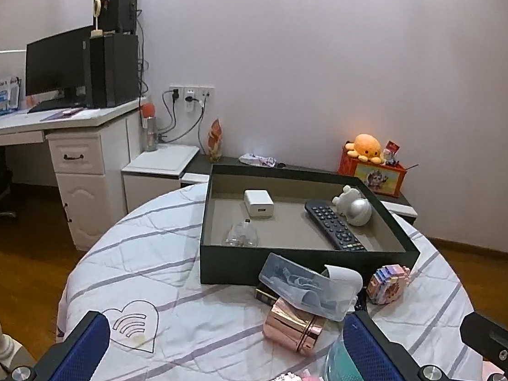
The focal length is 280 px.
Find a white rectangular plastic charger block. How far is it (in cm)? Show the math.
Position in the image: (259, 206)
Endpoints: (245, 203), (273, 203)
Span in pixels = 273 - 245 = 28 px
True span ≈ 4.4 cm
Distance from the camera = focal length · true span / span in pixels = 280 · 4.4 / 28 = 44.0 cm
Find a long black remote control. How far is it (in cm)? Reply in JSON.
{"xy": [321, 212], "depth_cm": 44.0}
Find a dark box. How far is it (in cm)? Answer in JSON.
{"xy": [290, 234], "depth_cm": 41.2}
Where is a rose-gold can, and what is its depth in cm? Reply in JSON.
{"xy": [293, 328], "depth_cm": 23.8}
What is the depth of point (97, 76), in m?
1.076
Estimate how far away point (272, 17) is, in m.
1.105
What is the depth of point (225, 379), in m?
0.224
